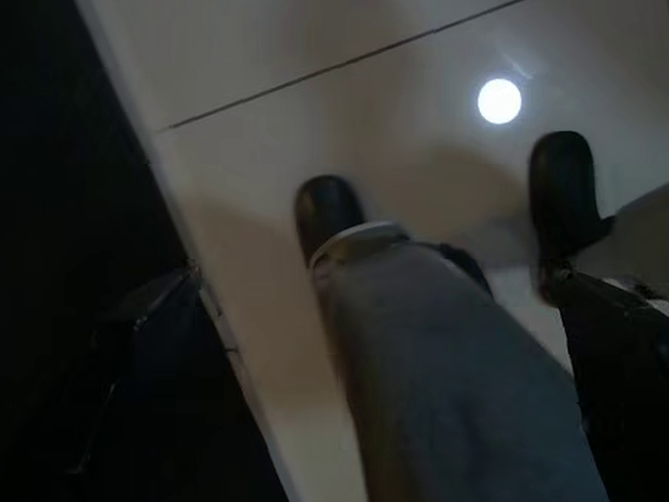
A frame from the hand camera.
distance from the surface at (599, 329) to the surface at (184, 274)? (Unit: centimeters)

About 6.9 cm, straight-line.

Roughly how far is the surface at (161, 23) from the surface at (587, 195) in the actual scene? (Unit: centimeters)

The distance is about 45.2 cm.

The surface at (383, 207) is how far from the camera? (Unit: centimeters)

62.5 cm.

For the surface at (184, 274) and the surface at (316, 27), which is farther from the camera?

The surface at (316, 27) is the more distant one.

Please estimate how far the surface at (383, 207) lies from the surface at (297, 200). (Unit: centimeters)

About 9.1 cm, straight-line.

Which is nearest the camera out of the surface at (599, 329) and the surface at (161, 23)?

The surface at (599, 329), by the look of it.

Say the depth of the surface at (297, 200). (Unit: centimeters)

61.5 cm, roughly.

